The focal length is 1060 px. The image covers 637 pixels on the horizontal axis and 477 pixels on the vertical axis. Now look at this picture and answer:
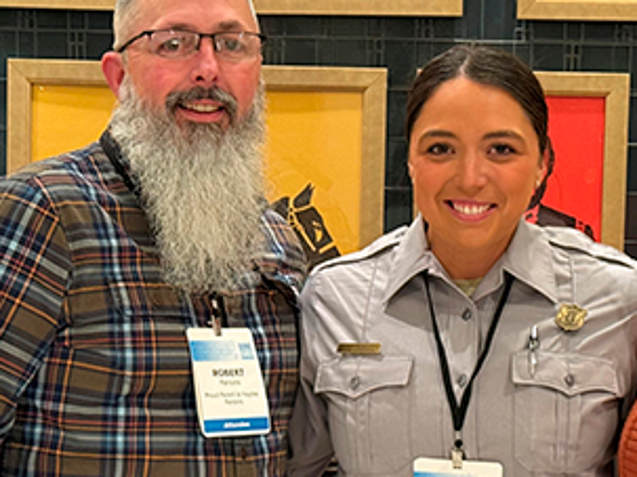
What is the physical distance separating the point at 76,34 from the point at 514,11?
1.11m

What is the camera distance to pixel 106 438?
1729 millimetres

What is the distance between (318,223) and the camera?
2.71 meters

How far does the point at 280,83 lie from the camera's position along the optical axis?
270 centimetres

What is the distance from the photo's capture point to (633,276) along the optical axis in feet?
6.26

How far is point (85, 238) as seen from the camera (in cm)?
178

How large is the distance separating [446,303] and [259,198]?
0.42 m

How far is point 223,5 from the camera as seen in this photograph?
1.91 m

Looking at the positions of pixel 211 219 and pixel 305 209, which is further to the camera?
pixel 305 209

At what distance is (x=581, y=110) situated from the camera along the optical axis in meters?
2.66

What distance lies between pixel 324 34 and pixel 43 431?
1.37 meters

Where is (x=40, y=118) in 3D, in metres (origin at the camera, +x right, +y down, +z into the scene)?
(-0.70, -0.30, 2.77)

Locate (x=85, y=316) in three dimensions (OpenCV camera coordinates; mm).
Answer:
(-376, 127, 1749)

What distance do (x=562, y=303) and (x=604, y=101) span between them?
99 cm

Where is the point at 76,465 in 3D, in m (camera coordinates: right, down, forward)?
(-0.39, 0.36, 1.72)

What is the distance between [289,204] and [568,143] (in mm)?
729

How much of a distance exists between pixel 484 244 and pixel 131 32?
734 mm

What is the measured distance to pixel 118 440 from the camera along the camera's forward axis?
68.1 inches

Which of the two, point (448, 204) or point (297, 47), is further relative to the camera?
point (297, 47)

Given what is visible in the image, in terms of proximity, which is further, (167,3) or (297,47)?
(297,47)

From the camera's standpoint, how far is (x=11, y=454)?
174cm
